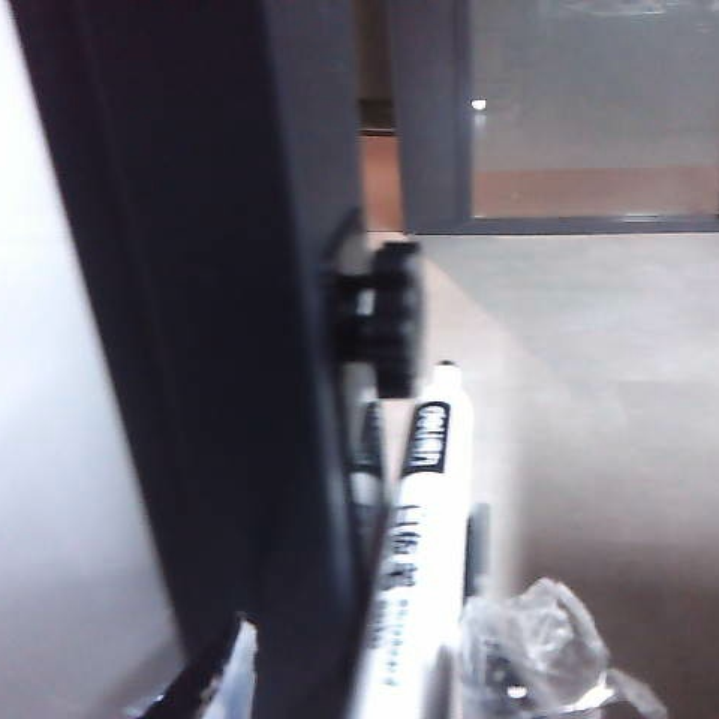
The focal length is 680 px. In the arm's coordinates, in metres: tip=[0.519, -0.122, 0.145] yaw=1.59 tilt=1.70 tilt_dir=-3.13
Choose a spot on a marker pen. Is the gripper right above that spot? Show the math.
Marker pen: pixel (418, 526)
Where the gripper would land: (359, 622)
Error right in the picture: about 0.007 m
Error up in the picture: about 0.022 m
Picture right, in the arm's axes = (cos(yaw), sin(yaw)) = (cos(1.59), sin(1.59)) = (-0.019, 1.000)
Picture up, in the arm's axes = (-sin(yaw), cos(yaw)) = (-1.000, -0.019)
Move = error right * picture right + error up * picture up = 0.007 * (-0.019, 1.000) + 0.022 * (-1.000, -0.019) = (-0.022, 0.007) m
Target = tip + move = (0.519, -0.122) + (-0.022, 0.007) = (0.497, -0.115) m
Length of the move = sqrt((-0.022)^2 + 0.007^2) = 0.023 m
Lined up (within 0.02 m)? 0.023 >= 0.02, so no
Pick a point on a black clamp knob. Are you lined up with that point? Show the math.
Black clamp knob: pixel (376, 316)
Where the gripper would land: (359, 622)
Error right in the picture: about 0.004 m
Error up in the picture: about 0.009 m
Picture right, in the arm's axes = (cos(yaw), sin(yaw)) = (cos(1.59), sin(1.59)) = (-0.019, 1.000)
Picture up, in the arm's axes = (-sin(yaw), cos(yaw)) = (-1.000, -0.019)
Move = error right * picture right + error up * picture up = 0.004 * (-0.019, 1.000) + 0.009 * (-1.000, -0.019) = (-0.009, 0.004) m
Target = tip + move = (0.519, -0.122) + (-0.009, 0.004) = (0.510, -0.118) m
Length of the move = sqrt((-0.009)^2 + 0.004^2) = 0.010 m
Lined up (within 0.02 m)? 0.010 < 0.02, so yes
